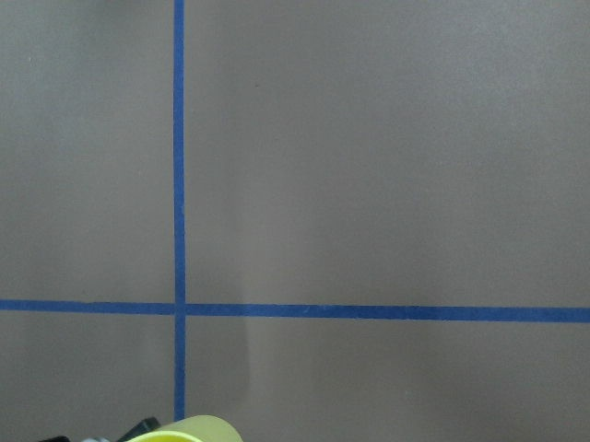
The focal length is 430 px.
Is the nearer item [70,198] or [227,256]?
[227,256]

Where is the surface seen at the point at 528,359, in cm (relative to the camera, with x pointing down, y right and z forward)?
(9.5, 15.8, 28.7)

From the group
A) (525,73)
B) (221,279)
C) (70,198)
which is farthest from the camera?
(70,198)

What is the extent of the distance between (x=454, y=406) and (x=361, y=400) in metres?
0.07

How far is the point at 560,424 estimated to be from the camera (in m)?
0.28

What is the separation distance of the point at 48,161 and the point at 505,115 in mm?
405

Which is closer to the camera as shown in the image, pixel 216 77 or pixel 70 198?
pixel 216 77

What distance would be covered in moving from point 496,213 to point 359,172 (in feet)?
0.34

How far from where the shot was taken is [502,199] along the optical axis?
300mm

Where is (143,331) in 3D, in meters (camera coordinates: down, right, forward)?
(0.097, -0.131, 0.368)

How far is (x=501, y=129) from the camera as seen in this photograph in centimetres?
30.4

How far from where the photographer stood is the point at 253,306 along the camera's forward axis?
343mm

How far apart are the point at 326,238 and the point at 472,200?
0.360ft

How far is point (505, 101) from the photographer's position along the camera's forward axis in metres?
0.30

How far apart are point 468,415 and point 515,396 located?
0.112 feet

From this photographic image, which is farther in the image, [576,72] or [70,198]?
[70,198]

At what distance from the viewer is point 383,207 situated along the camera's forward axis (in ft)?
1.05

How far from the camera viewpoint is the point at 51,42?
0.42 metres

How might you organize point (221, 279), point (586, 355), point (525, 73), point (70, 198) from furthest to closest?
point (70, 198) > point (221, 279) > point (525, 73) > point (586, 355)

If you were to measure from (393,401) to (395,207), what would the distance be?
0.14 meters

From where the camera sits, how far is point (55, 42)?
0.42 meters

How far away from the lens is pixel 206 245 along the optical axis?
0.36 m

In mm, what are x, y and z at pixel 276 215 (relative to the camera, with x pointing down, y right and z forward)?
(-3, -15, 344)
